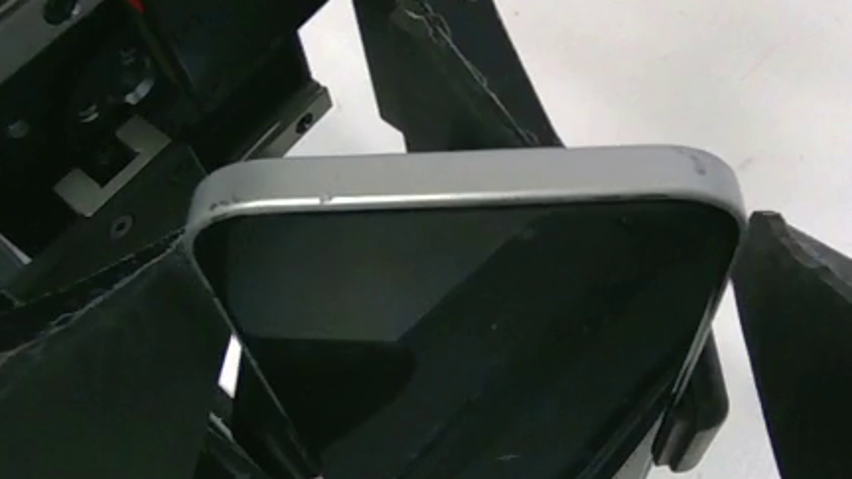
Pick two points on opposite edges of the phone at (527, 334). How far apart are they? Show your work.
True size ≈ 7.8 cm
Opposite edges: (241, 346), (708, 328)
Size in pixels = √((708 - 241)² + (346 - 328)²) = 467 px
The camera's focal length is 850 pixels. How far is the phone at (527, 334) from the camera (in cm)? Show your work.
Depth = focal length × true size / size in pixels = 850 × 7.8 / 467 = 14.2 cm
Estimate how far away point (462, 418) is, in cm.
15.6
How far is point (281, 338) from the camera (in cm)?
13.1
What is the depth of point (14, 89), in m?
0.13
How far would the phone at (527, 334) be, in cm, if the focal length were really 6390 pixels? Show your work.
Depth = focal length × true size / size in pixels = 6390 × 7.8 / 467 = 106.7 cm
